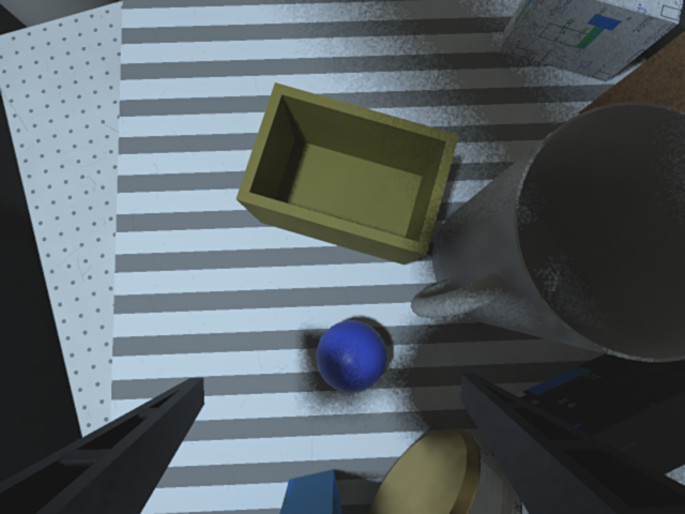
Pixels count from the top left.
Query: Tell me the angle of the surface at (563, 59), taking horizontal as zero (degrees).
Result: 90 degrees.
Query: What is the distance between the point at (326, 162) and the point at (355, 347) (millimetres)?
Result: 127 mm.
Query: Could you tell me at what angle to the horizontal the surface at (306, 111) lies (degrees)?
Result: 90 degrees.
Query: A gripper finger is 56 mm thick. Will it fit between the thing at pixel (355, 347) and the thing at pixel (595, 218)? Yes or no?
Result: No.
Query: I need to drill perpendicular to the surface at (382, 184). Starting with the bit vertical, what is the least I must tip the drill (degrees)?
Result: 0 degrees.
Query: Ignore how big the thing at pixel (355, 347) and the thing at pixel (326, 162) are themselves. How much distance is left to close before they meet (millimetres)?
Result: 44 mm.
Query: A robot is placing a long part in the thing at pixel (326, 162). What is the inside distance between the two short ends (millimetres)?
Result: 92 mm.
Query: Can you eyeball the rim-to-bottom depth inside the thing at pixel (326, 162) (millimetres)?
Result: 57 mm.
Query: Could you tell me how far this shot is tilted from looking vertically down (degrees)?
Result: 6 degrees.
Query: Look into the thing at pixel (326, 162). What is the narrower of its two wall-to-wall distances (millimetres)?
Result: 56 mm.
